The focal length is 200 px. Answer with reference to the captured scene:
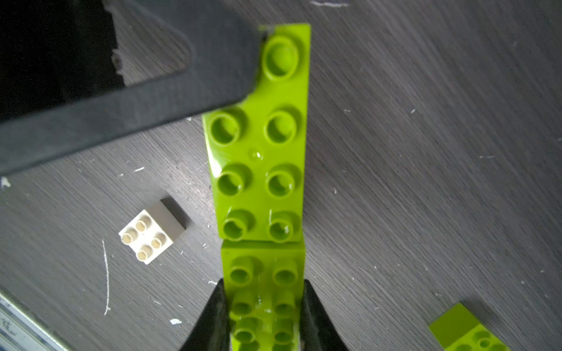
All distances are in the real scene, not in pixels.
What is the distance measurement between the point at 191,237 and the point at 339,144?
0.136m

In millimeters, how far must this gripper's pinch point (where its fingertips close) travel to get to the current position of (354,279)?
92

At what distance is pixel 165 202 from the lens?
159mm

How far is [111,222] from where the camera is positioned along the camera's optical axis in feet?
0.552

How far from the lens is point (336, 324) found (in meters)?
0.169

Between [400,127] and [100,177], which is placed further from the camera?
[100,177]

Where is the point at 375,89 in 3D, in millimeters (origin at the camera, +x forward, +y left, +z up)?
(128, -67, 53)

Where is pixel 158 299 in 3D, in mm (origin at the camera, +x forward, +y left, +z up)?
(181, 106, -106)

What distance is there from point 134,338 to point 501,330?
12.81 inches

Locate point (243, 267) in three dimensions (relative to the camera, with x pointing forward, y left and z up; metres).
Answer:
(0.065, 0.010, -0.028)

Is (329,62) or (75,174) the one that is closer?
(329,62)

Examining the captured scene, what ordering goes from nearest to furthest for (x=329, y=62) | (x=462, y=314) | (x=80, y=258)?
(x=329, y=62)
(x=462, y=314)
(x=80, y=258)

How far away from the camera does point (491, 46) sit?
118 millimetres

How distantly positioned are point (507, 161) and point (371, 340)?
163 millimetres

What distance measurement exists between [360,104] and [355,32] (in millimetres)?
41

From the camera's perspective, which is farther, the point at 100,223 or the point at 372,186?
the point at 100,223

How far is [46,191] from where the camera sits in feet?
0.551

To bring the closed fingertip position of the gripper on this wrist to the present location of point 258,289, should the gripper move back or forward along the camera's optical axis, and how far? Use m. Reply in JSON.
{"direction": "back", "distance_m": 0.023}

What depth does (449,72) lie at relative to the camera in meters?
0.123

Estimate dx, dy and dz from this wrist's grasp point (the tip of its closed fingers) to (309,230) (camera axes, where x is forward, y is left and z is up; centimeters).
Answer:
(5.9, -2.3, 1.2)

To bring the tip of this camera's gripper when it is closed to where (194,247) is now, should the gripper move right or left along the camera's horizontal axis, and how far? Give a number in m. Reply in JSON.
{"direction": "left", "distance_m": 0.071}

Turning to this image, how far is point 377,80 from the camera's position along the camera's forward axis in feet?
0.416

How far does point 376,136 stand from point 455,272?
117mm

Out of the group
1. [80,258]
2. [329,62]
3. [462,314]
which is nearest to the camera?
[329,62]

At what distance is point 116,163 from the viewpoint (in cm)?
15.6

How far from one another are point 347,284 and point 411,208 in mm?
74

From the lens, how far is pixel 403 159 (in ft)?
0.446
